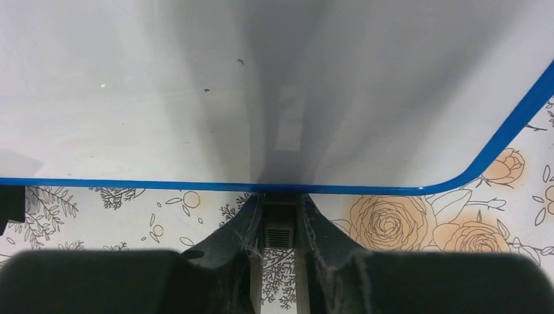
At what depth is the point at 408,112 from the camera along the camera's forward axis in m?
0.098

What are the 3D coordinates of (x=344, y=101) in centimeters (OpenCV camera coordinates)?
(2.1, -1.7, 9.5)

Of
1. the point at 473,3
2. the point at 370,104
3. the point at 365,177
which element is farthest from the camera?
the point at 365,177

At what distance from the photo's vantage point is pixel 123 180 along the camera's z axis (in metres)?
0.134

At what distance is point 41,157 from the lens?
126 millimetres

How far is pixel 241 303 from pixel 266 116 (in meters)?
0.057

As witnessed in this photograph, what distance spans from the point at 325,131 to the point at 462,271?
0.075 metres

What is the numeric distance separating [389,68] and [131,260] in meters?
0.079

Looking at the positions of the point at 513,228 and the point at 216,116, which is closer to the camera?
the point at 216,116

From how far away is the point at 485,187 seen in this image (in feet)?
0.463

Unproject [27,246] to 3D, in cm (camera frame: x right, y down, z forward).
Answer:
(-14.3, 5.2, 17.8)

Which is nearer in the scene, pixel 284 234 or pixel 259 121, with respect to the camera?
pixel 259 121

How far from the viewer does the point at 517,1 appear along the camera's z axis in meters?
0.072

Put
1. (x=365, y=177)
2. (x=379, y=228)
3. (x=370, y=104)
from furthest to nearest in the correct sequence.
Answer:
(x=379, y=228) → (x=365, y=177) → (x=370, y=104)

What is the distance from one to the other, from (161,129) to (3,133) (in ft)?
0.203

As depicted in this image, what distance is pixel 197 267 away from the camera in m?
0.042

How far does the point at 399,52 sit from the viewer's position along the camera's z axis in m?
0.082

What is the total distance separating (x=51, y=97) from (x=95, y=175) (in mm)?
44

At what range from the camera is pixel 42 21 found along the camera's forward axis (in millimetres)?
78

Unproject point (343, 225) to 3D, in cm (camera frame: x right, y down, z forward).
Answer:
(3.2, 3.3, 15.1)

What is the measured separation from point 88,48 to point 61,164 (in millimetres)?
69

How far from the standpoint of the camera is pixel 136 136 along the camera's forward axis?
11.1 centimetres

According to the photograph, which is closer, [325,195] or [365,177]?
[365,177]
